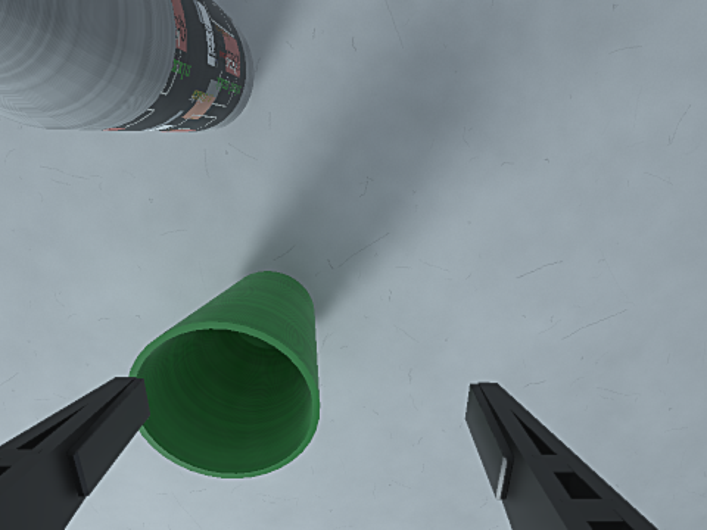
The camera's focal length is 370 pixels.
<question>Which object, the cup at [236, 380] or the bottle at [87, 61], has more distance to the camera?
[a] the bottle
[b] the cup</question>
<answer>b</answer>
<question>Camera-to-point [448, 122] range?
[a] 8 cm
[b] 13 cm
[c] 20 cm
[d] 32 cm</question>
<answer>c</answer>
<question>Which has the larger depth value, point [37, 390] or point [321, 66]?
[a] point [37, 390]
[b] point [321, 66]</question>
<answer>a</answer>
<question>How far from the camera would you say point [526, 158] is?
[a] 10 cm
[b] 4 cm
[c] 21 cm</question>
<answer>c</answer>
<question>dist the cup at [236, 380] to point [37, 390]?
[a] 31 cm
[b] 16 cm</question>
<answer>b</answer>
